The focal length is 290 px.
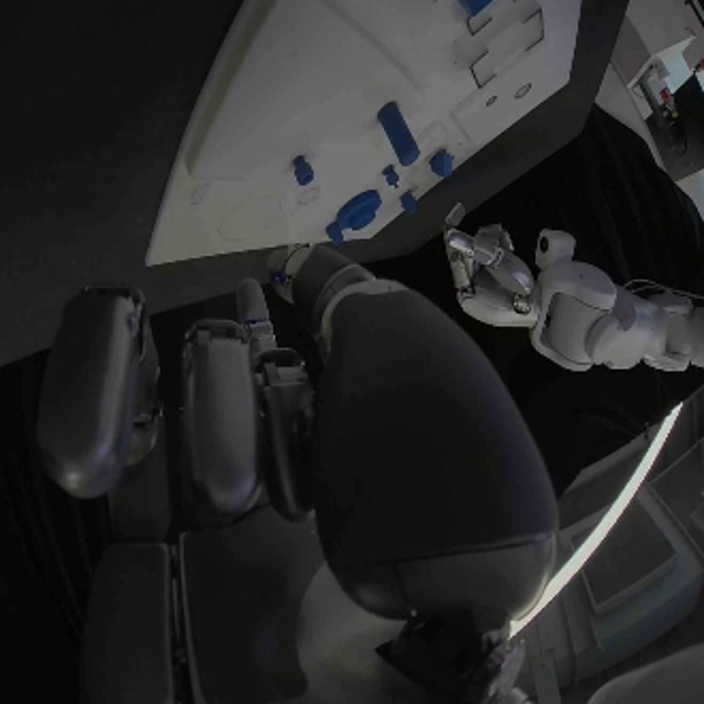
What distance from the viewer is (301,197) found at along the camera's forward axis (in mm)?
274

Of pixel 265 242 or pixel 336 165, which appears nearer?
pixel 336 165

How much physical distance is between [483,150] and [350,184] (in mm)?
257

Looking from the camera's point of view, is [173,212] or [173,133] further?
[173,212]

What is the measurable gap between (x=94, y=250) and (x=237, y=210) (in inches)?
5.19

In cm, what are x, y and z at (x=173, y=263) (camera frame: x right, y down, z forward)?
(-18.8, -7.4, 26.1)

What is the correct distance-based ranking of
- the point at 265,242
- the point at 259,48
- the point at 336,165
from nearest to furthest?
1. the point at 259,48
2. the point at 336,165
3. the point at 265,242

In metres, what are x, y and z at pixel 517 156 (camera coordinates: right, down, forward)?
(0.350, -0.314, 0.488)

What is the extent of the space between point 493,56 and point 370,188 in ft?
0.637

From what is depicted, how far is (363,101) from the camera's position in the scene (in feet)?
0.542

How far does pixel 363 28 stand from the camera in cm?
12.0

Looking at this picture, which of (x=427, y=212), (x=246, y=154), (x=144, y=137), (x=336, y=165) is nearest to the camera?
(x=144, y=137)

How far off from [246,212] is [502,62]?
0.252 m

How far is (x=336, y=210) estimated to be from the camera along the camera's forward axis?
0.342 m

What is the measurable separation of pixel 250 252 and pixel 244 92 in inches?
9.41

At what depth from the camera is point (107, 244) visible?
17.3 centimetres

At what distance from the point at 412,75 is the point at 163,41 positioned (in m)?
0.170

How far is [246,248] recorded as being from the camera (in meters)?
0.316

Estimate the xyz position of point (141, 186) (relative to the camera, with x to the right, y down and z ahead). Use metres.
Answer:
(-0.145, -0.091, 0.152)

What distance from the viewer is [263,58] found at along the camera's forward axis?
0.338 ft

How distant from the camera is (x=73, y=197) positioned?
0.115 m

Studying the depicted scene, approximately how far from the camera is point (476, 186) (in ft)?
1.839
